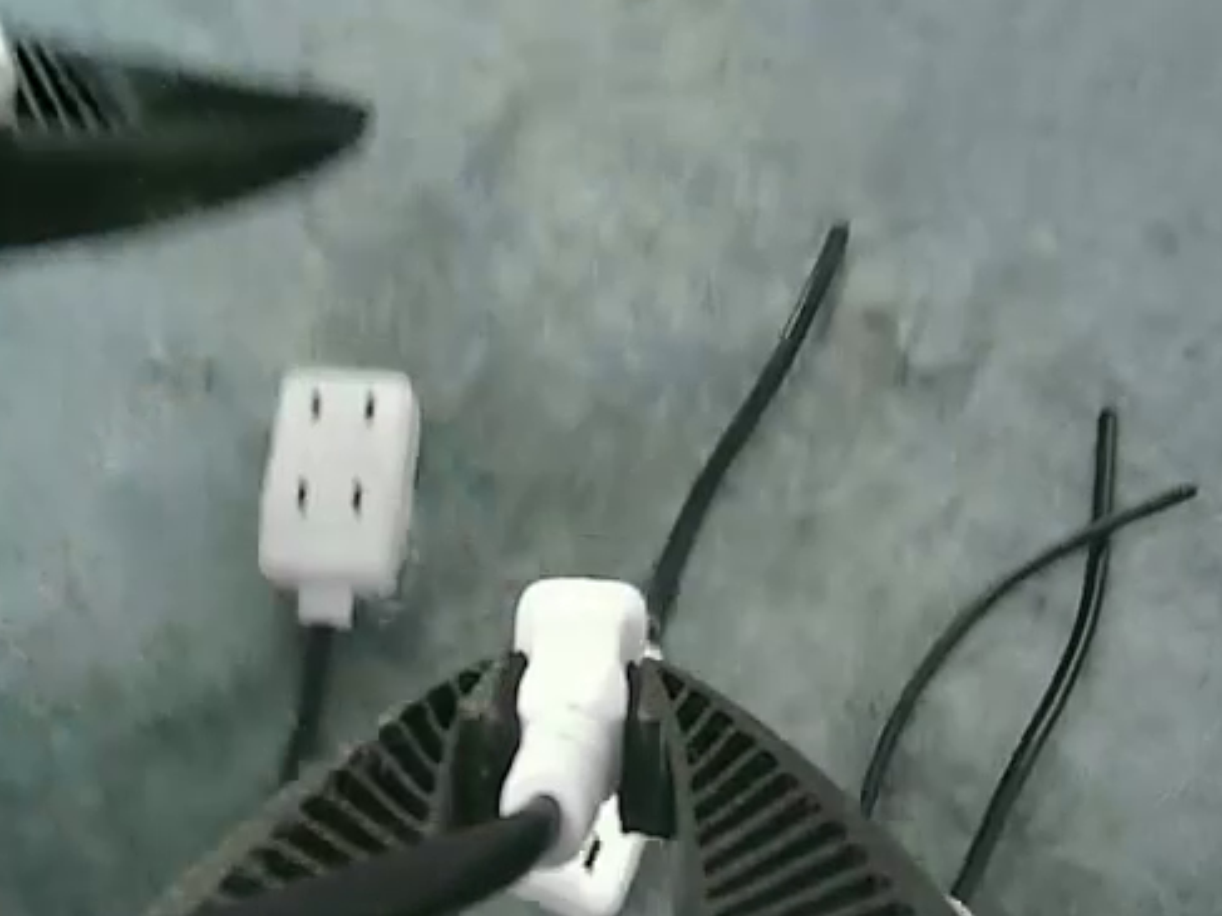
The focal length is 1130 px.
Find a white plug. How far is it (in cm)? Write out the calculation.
Pixel: (345, 452)
Edge pixels: (322, 624), (352, 369)
Apparent span = sqrt((352 - 322)^2 + (624 - 369)^2) = 257 px
True span ≈ 5.7 cm
Distance from the camera = focal length * true span / apparent span = 1130 * 5.7 / 257 = 25.1 cm
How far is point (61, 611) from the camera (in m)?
0.251
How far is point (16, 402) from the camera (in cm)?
27.1
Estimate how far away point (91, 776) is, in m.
0.238
